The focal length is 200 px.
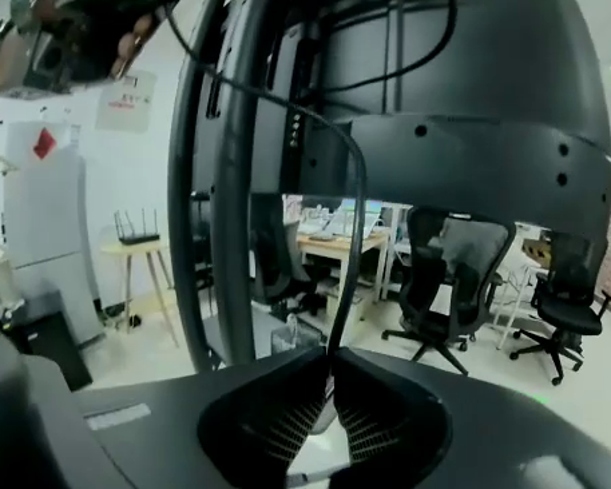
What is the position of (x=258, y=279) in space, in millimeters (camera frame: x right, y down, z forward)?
(-279, 209, 1179)

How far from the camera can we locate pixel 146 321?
145.2 cm

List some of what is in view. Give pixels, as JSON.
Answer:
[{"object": "cable", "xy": [356, 246]}]

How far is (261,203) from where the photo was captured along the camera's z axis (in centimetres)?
109.9

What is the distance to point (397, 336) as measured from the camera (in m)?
1.320

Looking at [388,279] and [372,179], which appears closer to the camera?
[372,179]

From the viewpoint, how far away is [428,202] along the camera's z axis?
0.177m

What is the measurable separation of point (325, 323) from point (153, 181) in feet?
6.616

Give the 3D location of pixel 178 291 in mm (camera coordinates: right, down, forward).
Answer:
(-268, 97, 387)

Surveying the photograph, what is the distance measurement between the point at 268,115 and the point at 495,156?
30.9cm

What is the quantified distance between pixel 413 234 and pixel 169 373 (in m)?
1.619

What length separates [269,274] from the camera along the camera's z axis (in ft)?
3.972

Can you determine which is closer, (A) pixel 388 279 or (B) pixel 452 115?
(B) pixel 452 115

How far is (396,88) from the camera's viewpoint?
0.199 metres

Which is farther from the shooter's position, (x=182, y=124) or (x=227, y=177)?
(x=182, y=124)

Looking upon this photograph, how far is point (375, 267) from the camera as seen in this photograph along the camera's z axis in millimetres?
2079

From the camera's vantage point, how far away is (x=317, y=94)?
271mm

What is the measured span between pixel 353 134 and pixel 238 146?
13.7 centimetres
